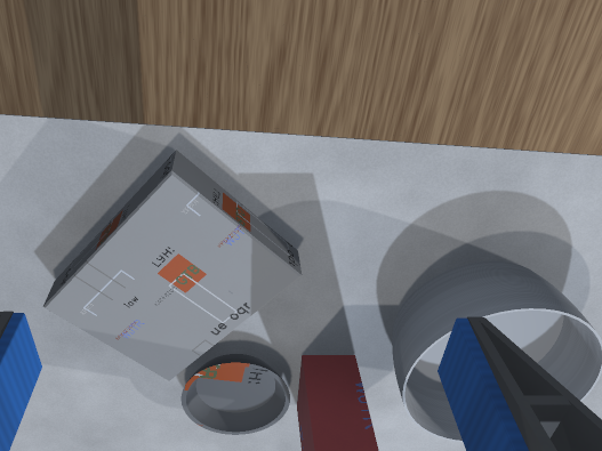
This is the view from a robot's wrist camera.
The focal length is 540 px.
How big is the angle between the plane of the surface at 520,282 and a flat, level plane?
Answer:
85 deg
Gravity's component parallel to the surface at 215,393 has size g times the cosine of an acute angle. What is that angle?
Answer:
90 deg
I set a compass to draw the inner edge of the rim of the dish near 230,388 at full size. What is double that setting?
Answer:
1.9in
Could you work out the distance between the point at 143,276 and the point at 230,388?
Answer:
3.5in
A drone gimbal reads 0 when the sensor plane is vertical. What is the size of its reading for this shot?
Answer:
58 deg
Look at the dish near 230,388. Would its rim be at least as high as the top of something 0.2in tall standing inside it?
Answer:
Yes
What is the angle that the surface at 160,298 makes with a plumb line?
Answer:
90 deg
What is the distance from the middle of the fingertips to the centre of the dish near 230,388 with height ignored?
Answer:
5.0in
